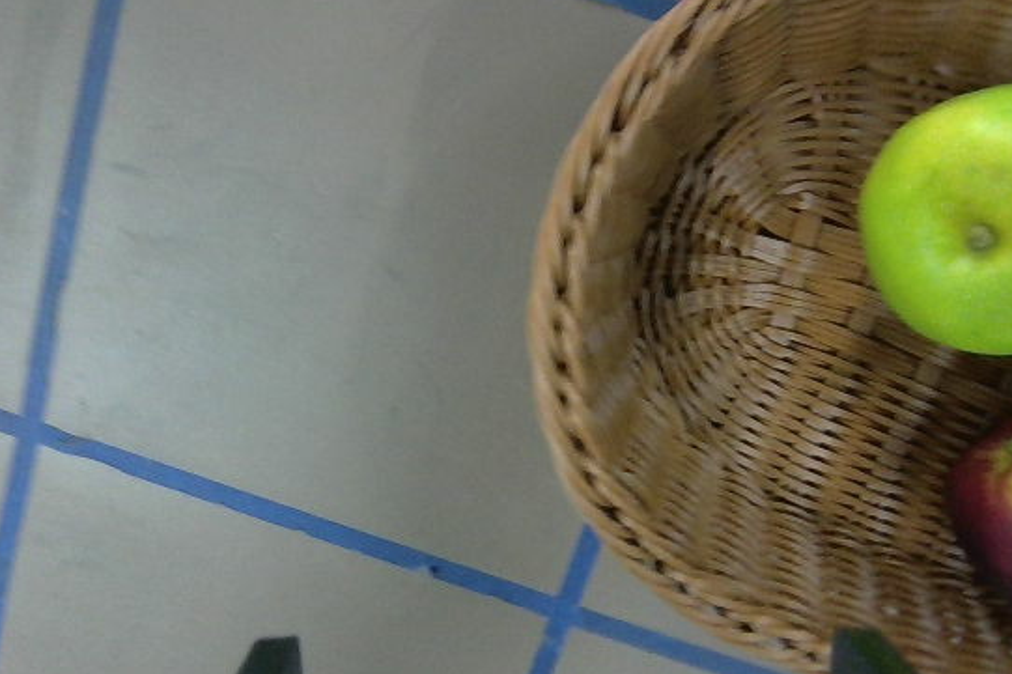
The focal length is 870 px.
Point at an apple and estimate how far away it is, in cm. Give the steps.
Location: (975, 189)
Edges: (974, 92), (974, 351)
Size in pixels = 351 - 92 = 259 px
Actual size: about 7.6 cm
Depth = focal length * actual size / size in pixels = 870 * 7.6 / 259 = 25.5 cm
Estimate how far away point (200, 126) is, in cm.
33.2
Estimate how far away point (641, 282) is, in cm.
31.8
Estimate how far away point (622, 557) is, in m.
0.281
